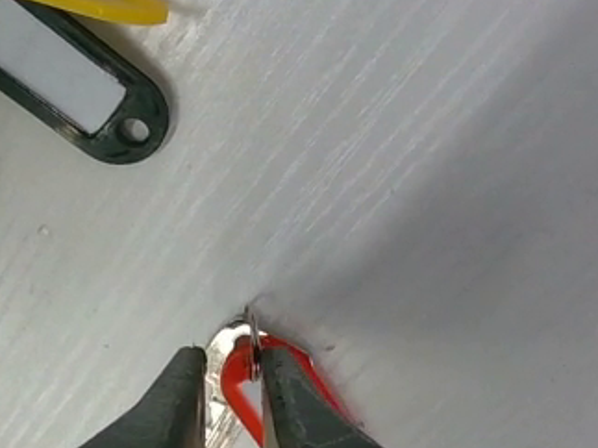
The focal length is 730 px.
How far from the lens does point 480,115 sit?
0.139 m

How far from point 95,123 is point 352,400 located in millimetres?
82

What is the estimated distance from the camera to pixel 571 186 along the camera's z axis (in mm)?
140

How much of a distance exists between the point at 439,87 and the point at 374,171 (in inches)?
0.78

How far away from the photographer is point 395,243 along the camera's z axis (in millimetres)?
149

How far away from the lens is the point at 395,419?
0.162 m

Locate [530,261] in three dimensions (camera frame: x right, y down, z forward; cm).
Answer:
(4.5, 0.8, 14.6)

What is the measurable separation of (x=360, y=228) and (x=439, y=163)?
20mm

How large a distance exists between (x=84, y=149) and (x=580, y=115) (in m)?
0.096

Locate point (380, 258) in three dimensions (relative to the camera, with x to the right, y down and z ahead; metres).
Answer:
(0.017, 0.007, 0.151)

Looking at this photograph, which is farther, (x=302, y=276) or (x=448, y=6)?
(x=302, y=276)

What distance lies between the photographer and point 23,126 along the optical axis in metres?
0.154

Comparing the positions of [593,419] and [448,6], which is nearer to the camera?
[448,6]

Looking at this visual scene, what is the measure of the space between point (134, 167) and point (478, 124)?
0.230 ft

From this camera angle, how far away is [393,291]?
15.2cm

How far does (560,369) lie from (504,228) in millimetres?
33

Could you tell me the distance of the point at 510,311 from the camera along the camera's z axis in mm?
150

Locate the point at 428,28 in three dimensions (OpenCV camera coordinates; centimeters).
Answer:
(2.3, -3.5, 13.5)

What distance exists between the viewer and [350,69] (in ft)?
0.458

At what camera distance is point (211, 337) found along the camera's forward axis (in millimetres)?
163
